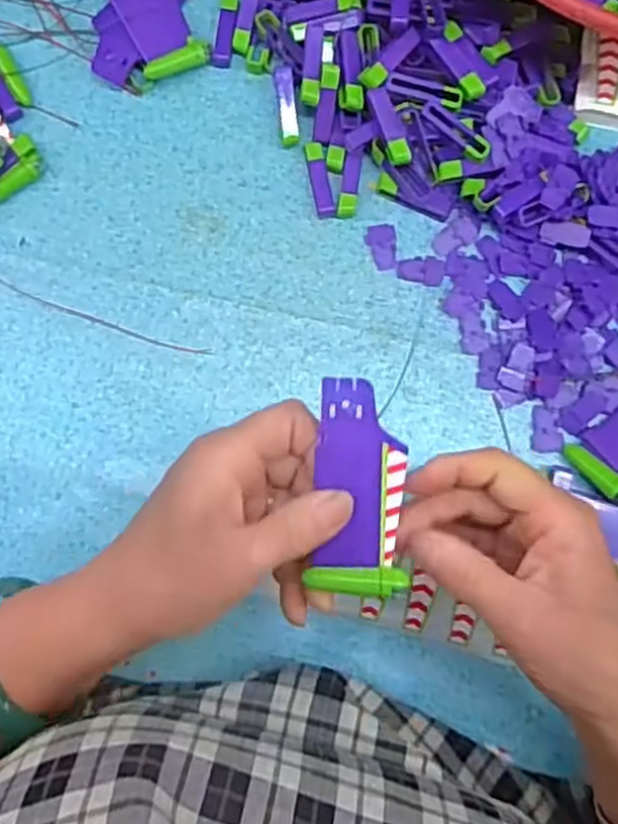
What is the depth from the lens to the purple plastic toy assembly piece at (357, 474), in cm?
31.5
